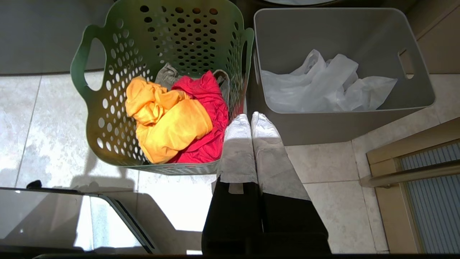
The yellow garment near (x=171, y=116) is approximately 15.1 centimetres in width.
